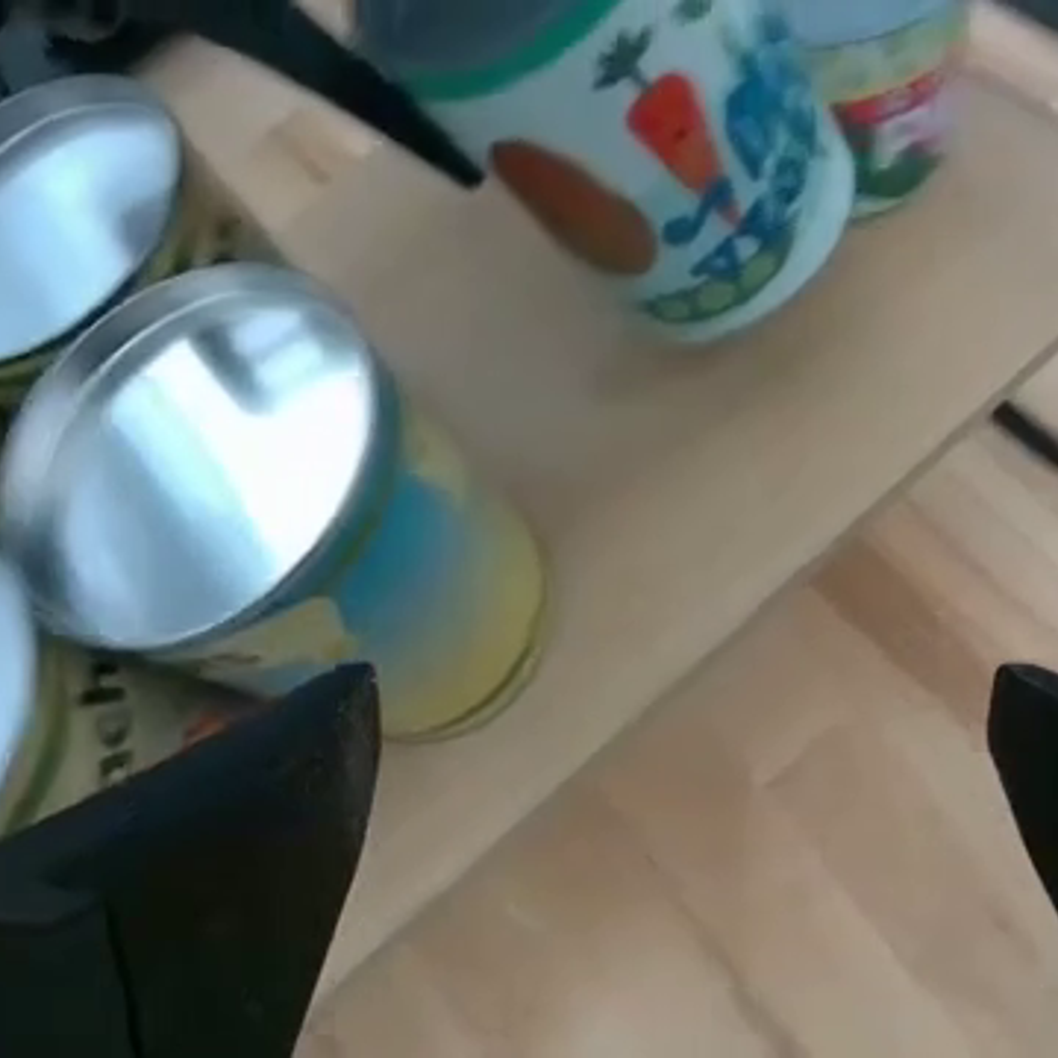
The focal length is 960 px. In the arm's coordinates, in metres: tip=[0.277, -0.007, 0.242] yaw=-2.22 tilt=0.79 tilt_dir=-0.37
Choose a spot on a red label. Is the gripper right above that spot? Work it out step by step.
Red label: pixel (889, 101)
Going straight down, the gripper lands at: (831, 854)
Offset right in the picture ≈ 0.036 m
Offset up in the picture ≈ 0.151 m
Picture right, in the arm's axes = (cos(yaw), sin(yaw)) = (cos(-2.22), sin(-2.22)) = (-0.605, -0.797)
Picture up, in the arm's axes = (-sin(yaw), cos(yaw)) = (0.797, -0.605)
Move = offset right × picture right + offset up × picture up = 0.036 × (-0.605, -0.797) + 0.151 × (0.797, -0.605) = (0.099, -0.120) m
New position = tip + move = (0.277, -0.007) + (0.099, -0.120) = (0.376, -0.127) m
Distance to move = √(0.099² + (-0.120)²) = 0.156 m
Lined up (within 0.02 m)? 0.156 ≥ 0.02, so no
